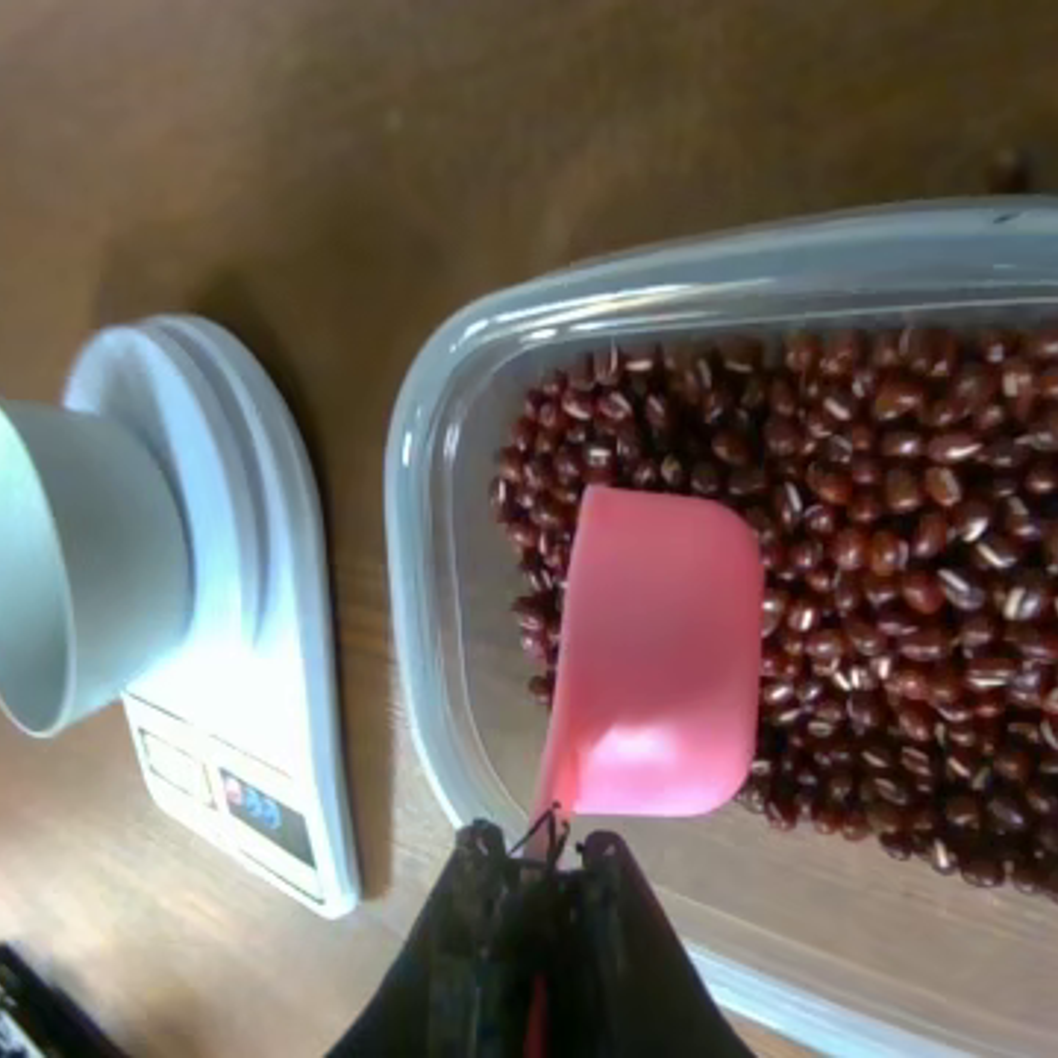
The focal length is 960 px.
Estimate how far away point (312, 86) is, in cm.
30.8
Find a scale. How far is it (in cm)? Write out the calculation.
Location: (233, 718)
Opposite edges: (164, 319), (279, 886)
Apparent size = √((279 − 164)² + (886 − 319)²) = 579 px
Real size ≈ 22.2 cm
Distance = focal length × real size ÷ apparent size = 960 × 22.2 ÷ 579 = 36.8 cm
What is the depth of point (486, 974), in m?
0.06
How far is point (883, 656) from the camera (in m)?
0.16
